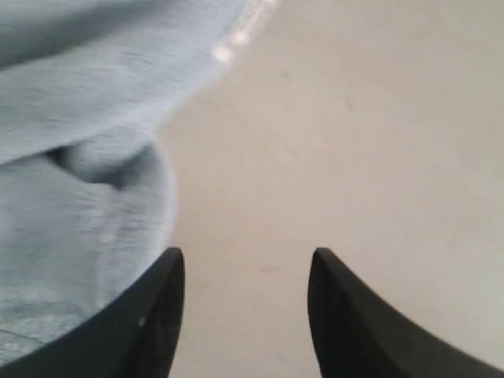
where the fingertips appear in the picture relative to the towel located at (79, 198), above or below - Below.
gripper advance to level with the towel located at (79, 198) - 5.7 cm.
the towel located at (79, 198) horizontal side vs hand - Left.
